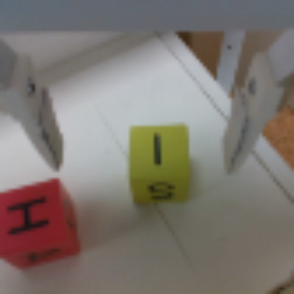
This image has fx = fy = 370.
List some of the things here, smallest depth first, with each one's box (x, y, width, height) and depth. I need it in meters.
red letter cube: [0, 178, 80, 92]; 0.186 m
yellow letter cube: [130, 126, 59, 77]; 0.223 m

